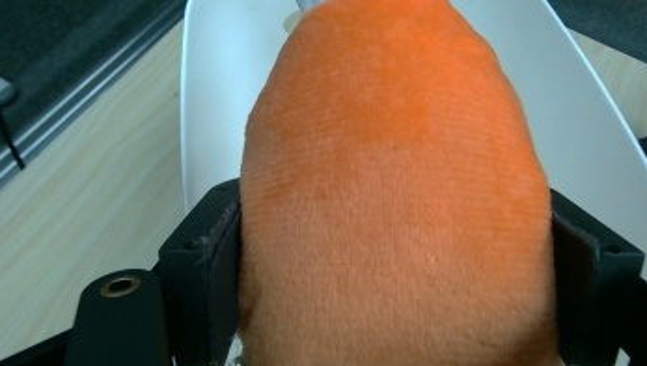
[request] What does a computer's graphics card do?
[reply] It processes and renders images for the display.
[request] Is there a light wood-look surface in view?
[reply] Yes, there is.
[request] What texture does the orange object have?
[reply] It has a soft, fuzzy texture with fine ribbed lines.
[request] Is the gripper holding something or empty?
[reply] Holding something
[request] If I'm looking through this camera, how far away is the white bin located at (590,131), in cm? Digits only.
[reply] 19.1
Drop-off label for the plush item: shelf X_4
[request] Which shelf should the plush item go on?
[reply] Shelf X_4
